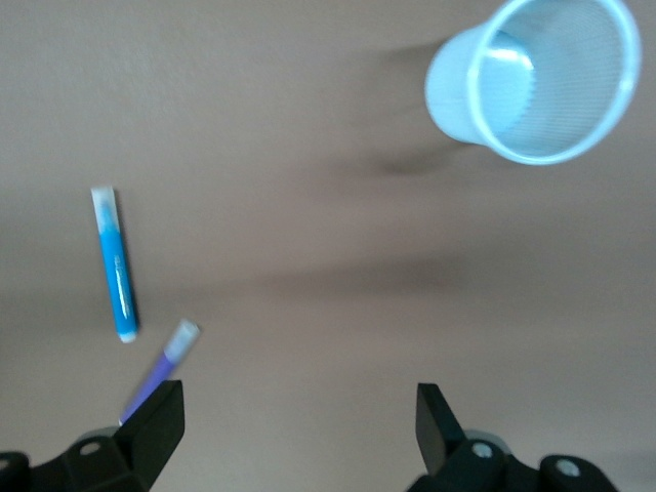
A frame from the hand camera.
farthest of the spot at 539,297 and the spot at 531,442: spot at 531,442
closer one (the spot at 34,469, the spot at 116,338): spot at 34,469
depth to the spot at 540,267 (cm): 34.8
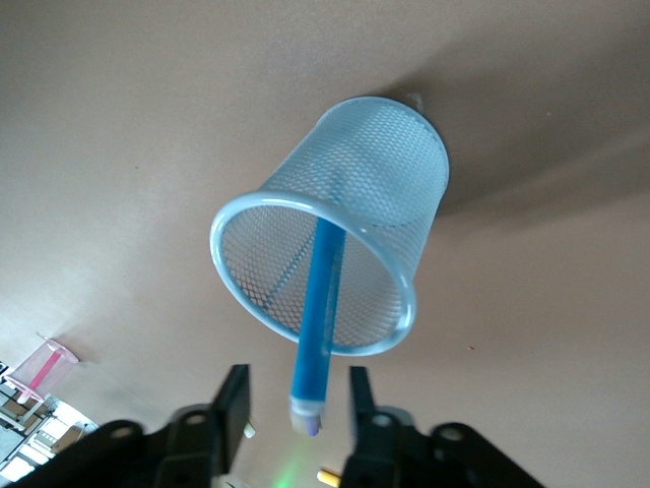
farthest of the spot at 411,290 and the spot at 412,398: spot at 412,398
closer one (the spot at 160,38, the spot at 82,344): spot at 160,38
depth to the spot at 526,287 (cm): 23.6
